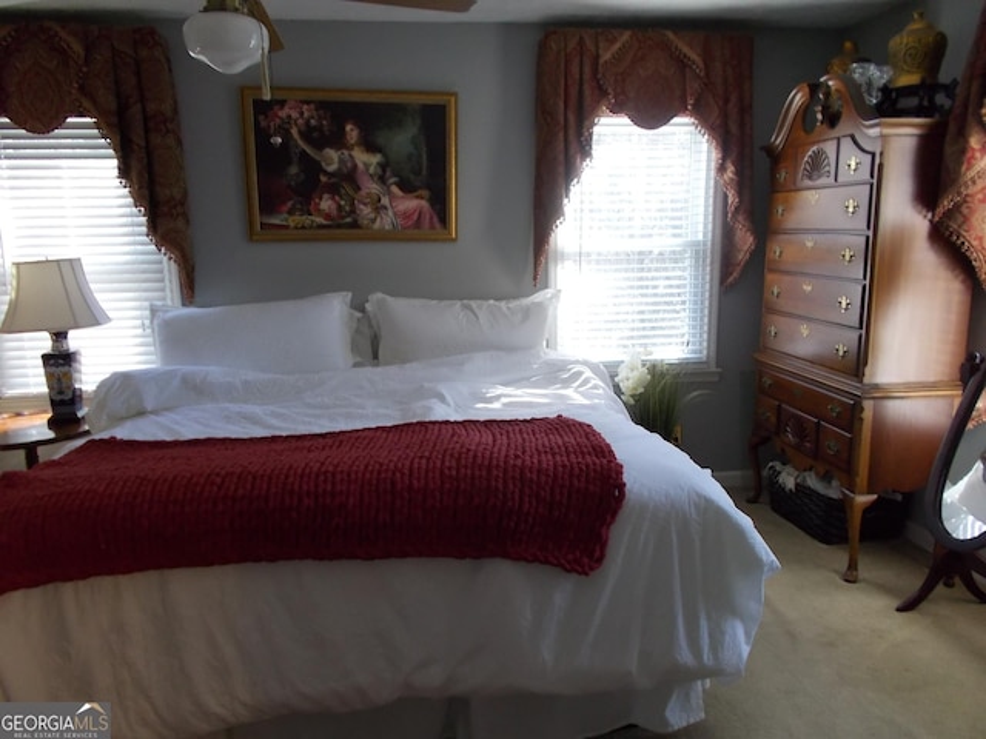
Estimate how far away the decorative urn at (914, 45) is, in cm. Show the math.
Opposite edges: (917, 11), (917, 85)
Real size ≈ 26.6 cm
Size in pixels = 85 - 11 = 74 px
Focal length ≈ 720 px
Depth = focal length · real size / size in pixels = 720 · 26.6 / 74 = 258.8 cm
